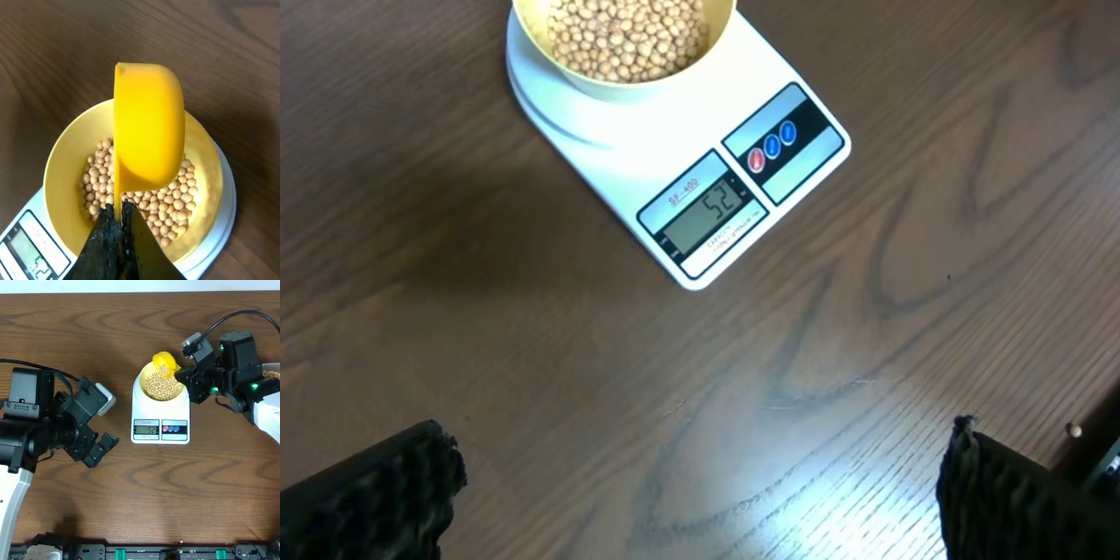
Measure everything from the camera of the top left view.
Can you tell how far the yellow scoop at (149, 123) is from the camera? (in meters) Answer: I'd say 0.101m.
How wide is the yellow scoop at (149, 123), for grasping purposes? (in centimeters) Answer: The yellow scoop at (149, 123): about 3.0cm.
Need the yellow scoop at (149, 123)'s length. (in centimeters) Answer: close to 5.7cm
